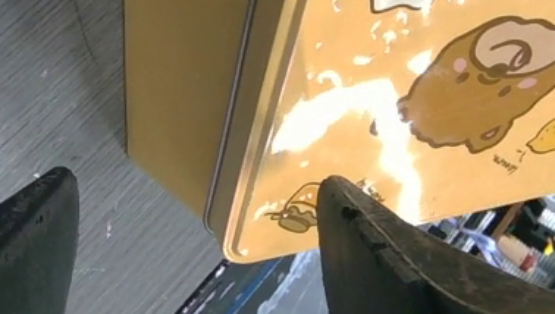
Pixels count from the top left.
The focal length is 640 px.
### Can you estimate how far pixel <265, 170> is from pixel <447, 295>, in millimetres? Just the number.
81

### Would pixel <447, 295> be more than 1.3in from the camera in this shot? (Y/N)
Y.

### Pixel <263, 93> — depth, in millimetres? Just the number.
134

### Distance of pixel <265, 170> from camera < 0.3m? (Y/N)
Y.

